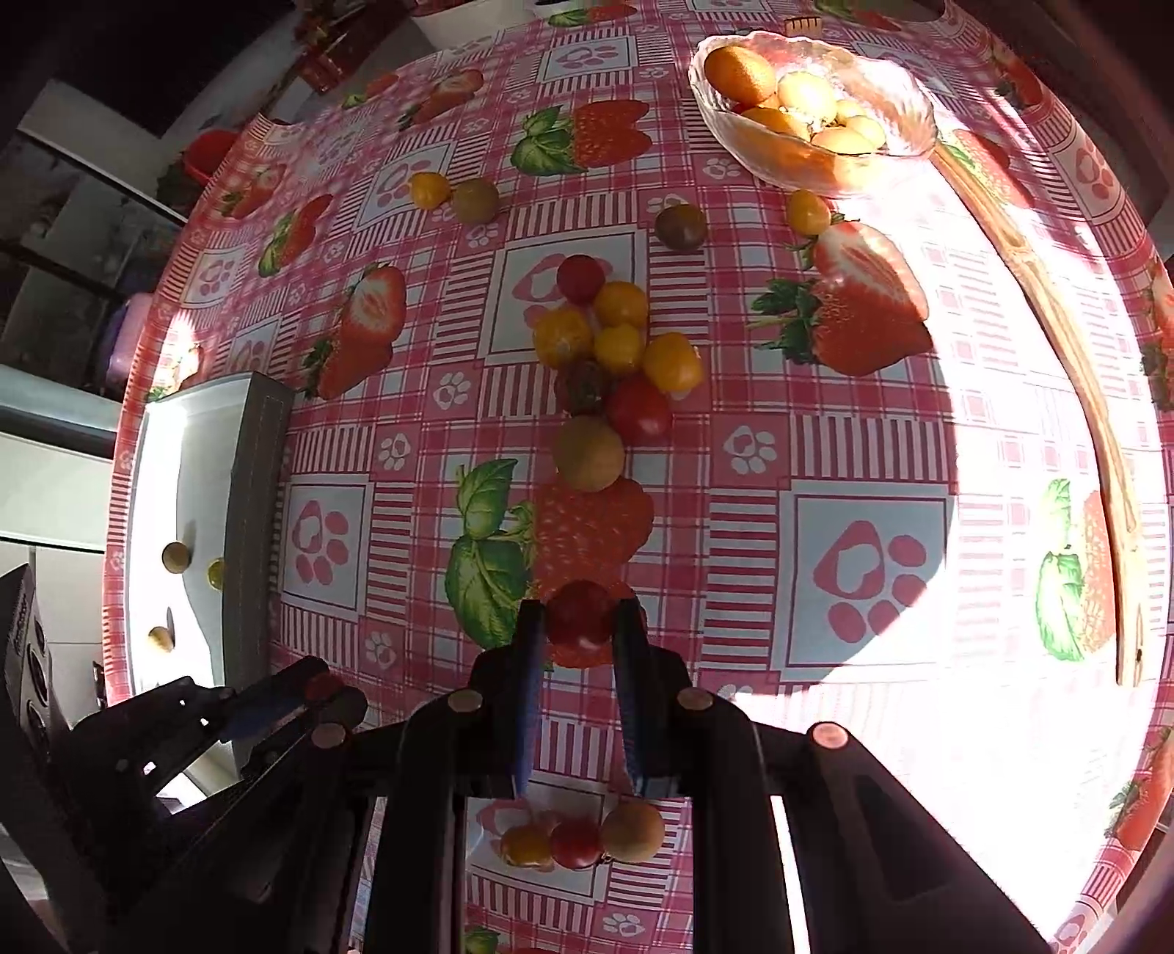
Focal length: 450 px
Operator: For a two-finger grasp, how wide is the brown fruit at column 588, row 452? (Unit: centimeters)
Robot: Roughly 2.4 centimeters.
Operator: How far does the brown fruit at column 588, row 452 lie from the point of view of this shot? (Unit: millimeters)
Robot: Roughly 149 millimeters.
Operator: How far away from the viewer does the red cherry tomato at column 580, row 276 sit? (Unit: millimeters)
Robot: Roughly 164 millimeters.
